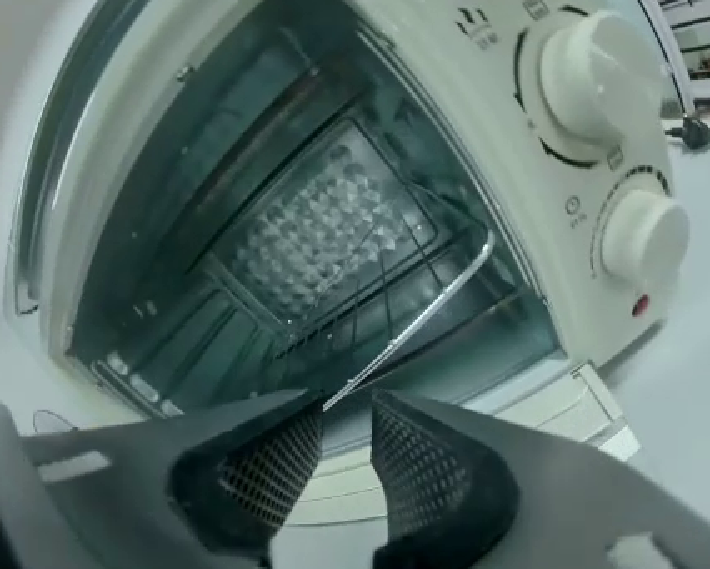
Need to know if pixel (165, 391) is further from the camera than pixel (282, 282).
No.
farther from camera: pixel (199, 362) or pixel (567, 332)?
Pixel (199, 362).
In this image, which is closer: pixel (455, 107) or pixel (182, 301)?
Pixel (455, 107).
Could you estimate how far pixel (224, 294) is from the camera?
348 mm.
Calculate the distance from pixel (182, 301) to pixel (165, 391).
118 mm.
